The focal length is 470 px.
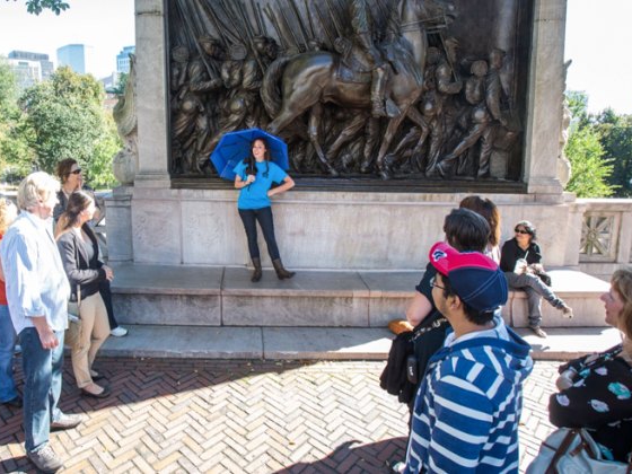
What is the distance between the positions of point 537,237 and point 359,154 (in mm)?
3108

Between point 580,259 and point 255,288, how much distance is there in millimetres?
5457

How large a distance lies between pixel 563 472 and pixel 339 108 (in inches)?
261

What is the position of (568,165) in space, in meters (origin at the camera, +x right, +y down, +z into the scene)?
(4.09, -1.16, 7.58)

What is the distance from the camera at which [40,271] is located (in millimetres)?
3227

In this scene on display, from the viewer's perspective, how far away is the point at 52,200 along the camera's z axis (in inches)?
134

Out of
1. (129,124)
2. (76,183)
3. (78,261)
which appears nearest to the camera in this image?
(78,261)

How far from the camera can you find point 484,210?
3261 millimetres

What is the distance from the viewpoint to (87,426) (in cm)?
392

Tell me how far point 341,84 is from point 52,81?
152 feet

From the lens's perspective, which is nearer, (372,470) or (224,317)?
(372,470)

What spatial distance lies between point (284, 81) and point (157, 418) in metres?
5.00

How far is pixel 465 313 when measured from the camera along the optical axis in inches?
70.4

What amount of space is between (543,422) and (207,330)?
3.76 metres

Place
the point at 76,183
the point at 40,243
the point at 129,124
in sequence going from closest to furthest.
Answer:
the point at 40,243 < the point at 76,183 < the point at 129,124

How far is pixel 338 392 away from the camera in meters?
4.58

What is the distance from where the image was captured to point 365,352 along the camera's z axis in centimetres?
527

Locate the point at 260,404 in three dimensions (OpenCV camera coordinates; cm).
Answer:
(-51, 153, 432)

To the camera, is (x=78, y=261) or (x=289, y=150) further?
(x=289, y=150)

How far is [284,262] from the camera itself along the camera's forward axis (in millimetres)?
6976

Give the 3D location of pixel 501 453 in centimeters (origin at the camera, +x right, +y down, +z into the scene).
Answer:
(71, 82, 178)

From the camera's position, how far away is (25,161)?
37652 mm

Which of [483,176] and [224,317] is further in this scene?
[483,176]
